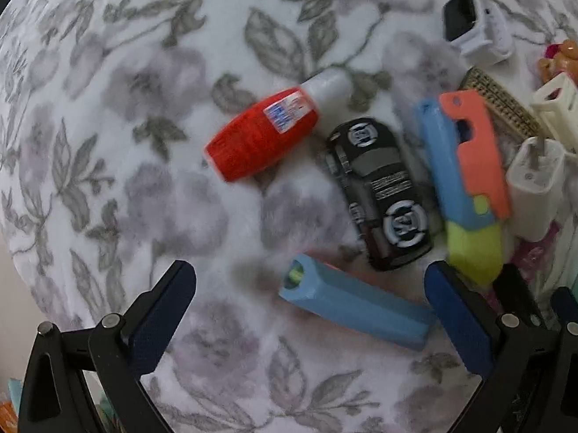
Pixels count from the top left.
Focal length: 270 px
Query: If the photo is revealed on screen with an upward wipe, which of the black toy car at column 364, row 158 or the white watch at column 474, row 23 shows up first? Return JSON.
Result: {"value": "the black toy car"}
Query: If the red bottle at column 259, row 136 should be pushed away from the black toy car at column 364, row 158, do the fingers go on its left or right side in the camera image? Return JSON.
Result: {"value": "right"}
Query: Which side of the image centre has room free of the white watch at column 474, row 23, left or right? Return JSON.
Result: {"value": "left"}
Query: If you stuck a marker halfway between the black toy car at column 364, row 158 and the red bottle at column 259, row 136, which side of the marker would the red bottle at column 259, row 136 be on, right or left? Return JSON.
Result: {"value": "left"}
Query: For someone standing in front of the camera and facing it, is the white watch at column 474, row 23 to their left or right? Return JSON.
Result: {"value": "left"}
